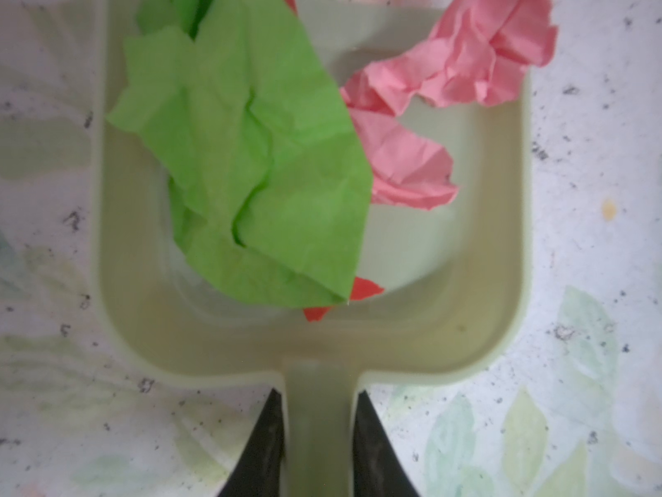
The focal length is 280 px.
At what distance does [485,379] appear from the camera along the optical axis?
0.398 feet

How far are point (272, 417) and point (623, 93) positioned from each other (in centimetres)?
17.5

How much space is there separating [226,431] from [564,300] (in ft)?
0.478

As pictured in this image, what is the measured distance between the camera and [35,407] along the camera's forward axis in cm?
9.3

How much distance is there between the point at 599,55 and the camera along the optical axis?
11.4cm

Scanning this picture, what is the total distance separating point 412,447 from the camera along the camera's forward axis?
119mm

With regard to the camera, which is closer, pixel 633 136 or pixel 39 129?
pixel 39 129

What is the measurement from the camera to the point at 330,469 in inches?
2.97

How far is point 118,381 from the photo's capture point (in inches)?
3.79

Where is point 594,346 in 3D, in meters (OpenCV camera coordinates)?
(0.115, 0.040, 0.129)

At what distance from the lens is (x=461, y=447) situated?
12.3cm

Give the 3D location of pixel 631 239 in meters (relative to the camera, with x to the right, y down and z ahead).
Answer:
(0.129, -0.004, 0.126)

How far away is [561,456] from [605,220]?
9.9 cm

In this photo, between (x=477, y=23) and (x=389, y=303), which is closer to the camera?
(x=477, y=23)

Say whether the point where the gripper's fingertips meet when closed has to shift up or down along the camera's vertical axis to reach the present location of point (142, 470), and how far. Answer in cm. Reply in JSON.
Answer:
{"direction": "down", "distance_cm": 2.8}

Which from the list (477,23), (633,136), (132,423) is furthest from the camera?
(633,136)

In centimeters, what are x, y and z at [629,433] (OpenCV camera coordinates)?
(13.7, 7.9, 13.7)

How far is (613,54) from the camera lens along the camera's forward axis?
11.4 centimetres

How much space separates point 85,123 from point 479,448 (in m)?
0.189

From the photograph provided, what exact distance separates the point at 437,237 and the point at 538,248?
1.82 inches

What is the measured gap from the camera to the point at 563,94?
0.370 ft

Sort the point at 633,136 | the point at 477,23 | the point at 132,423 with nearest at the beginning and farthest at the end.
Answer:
the point at 477,23
the point at 132,423
the point at 633,136

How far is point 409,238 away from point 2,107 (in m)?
0.140

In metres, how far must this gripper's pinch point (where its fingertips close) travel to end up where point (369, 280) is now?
0.043

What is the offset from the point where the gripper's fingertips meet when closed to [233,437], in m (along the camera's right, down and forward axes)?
(-0.032, 0.018, 0.010)

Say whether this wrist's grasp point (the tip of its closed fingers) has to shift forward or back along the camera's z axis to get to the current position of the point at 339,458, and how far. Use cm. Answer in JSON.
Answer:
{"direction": "back", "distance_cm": 2.0}

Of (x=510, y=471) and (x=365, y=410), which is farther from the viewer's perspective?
(x=510, y=471)
